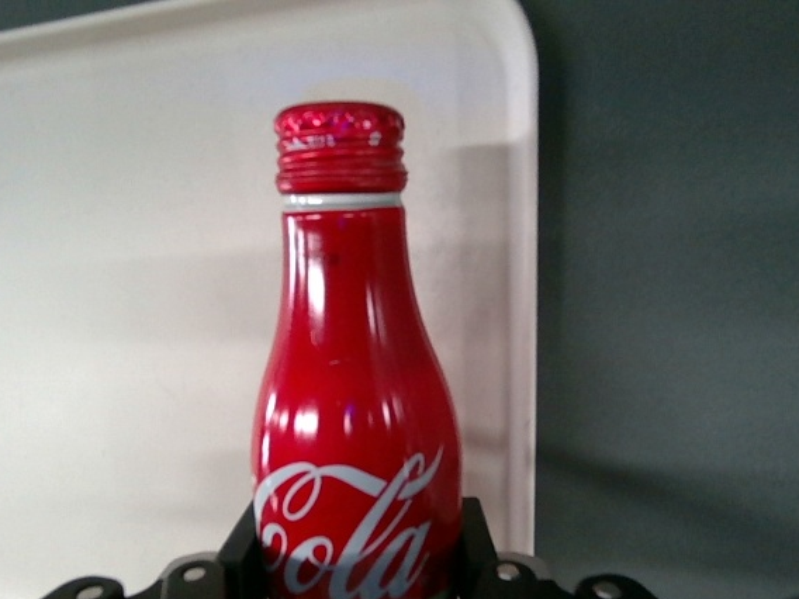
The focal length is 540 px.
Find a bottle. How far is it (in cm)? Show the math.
Location: (356, 464)
Opposite edges: (260, 388), (446, 388)
Size in the image = 446 - 260 = 186 px
Actual size ≈ 4.2 cm
Distance from the camera = focal length × actual size / size in the image = 540 × 4.2 / 186 = 12.2 cm
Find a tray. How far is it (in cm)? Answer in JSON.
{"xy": [110, 204], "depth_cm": 21.1}
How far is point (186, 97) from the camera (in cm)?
19.3
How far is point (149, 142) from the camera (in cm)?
20.1
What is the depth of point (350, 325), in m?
0.112
